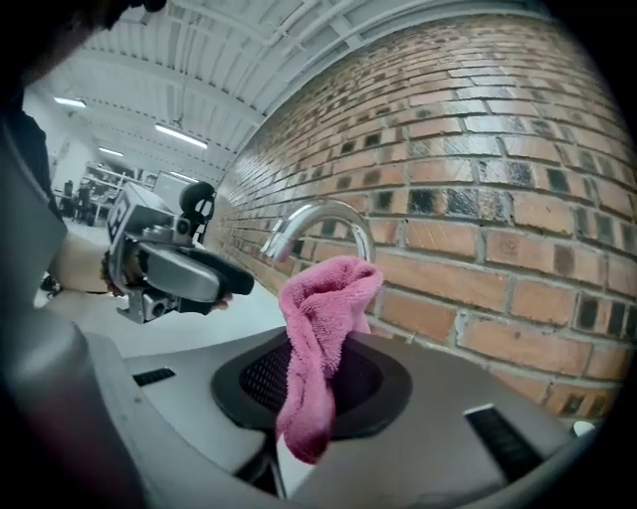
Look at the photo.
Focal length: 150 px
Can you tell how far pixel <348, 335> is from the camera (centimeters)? roughly 8.6 cm
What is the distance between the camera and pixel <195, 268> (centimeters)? roughly 10.2 cm
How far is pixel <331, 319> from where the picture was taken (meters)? roughly 0.086 m
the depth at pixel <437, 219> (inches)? roughly 7.8 in
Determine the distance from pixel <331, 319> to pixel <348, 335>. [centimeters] roughly 1.6 cm
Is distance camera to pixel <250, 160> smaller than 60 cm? no
